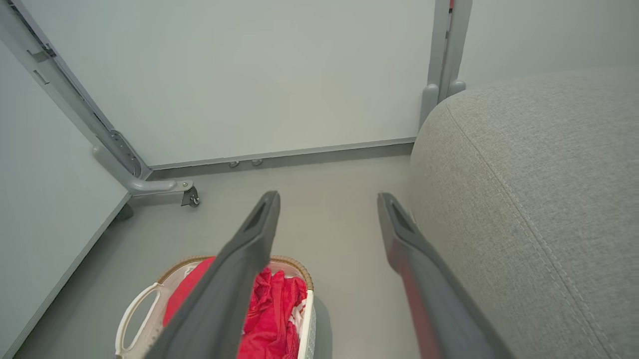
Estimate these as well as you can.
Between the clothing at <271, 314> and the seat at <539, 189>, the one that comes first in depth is the seat.
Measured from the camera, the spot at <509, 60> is 22.9 inches away.
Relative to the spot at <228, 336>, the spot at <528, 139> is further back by 7.9 inches.
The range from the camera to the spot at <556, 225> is 7.8 inches.
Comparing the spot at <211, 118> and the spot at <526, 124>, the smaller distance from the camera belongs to the spot at <526, 124>.
